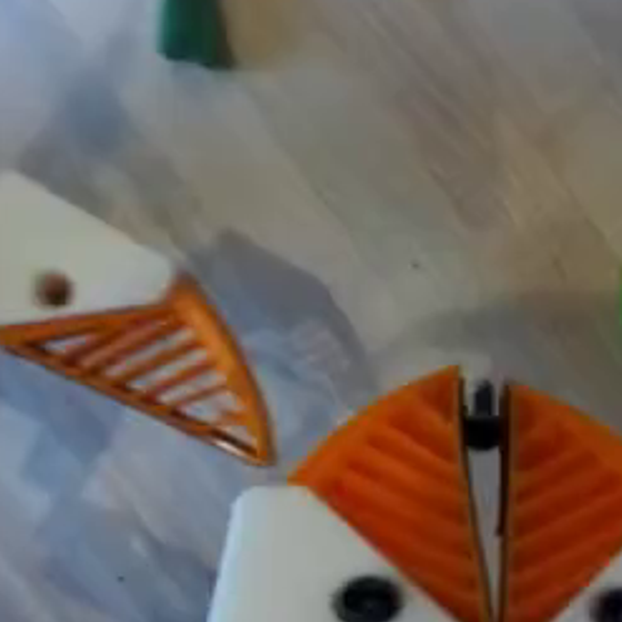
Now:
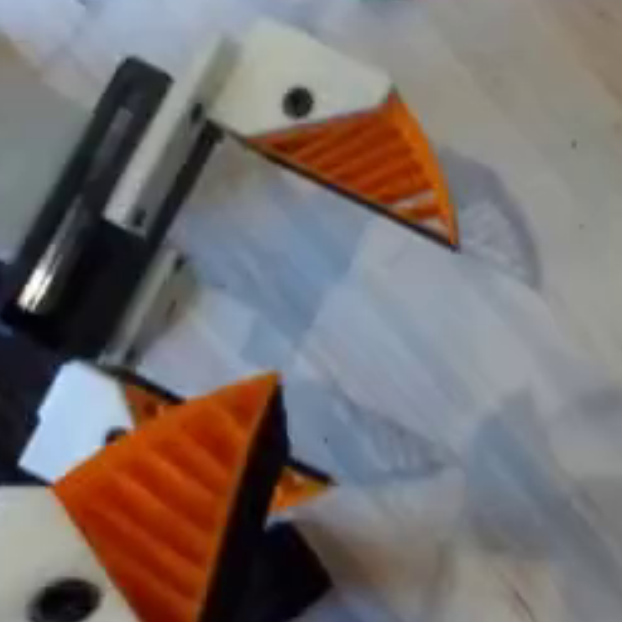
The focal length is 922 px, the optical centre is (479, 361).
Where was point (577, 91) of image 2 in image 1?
[421, 206]
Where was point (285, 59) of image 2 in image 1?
[34, 231]
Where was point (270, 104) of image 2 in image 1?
[16, 289]
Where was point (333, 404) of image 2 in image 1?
[131, 538]
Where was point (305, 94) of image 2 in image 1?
[62, 279]
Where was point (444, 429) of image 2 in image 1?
hidden
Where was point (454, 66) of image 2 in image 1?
[281, 162]
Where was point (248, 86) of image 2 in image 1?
out of view
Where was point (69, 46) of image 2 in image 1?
out of view
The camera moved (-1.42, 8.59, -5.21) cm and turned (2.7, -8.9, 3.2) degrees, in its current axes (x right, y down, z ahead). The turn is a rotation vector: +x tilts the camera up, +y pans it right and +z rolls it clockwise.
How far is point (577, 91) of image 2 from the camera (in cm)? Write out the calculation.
Match in image 1: (421, 206)
Lens distortion: small
Corrected for the turn = (421, 206) rotated by (-2.7, 8.9, -3.2) degrees = (557, 250)
Shift in y = 250 - 91 = 159 px
Pixels from centre = 250 - 361 = -111 px
Depth = (focal length * move down - pixels from centre * move ahead) / shift = (922 * 8.59 - (-111) * (-5.21)) / 159 = (7919.98 - 578.31) / 159 = 7341.67 / 159 = 46.2 cm
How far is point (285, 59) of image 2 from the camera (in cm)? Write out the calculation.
Match in image 1: (34, 231)
Lens distortion: small
Corrected for the turn = (34, 231) rotated by (-2.7, 8.9, -3.2) degrees = (196, 301)
Shift in y = 301 - 59 = 242 px
Pixels from centre = 301 - 361 = -60 px
Depth = (focal length * move down - pixels from centre * move ahead) / shift = (922 * 8.59 - (-60) * (-5.21)) / 242 = (7919.98 - 312.6) / 242 = 7607.38 / 242 = 31.4 cm
